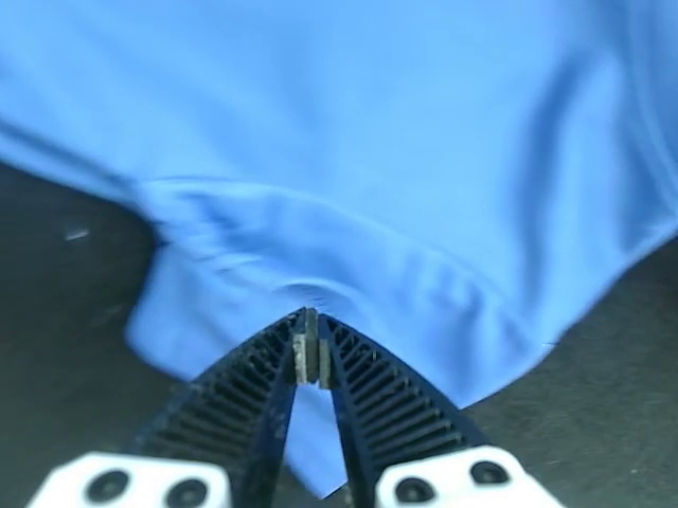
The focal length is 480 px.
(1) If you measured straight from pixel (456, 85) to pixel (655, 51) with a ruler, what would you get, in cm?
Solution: Approximately 6 centimeters.
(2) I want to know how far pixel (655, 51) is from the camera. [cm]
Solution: 14 centimeters, roughly.
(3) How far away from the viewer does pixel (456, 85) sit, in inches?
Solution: The depth is 6 inches.
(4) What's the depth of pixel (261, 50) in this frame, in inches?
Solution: Close to 6 inches.
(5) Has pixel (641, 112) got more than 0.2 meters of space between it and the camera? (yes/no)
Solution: no
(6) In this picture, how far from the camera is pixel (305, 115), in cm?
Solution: Maybe 15 centimeters.
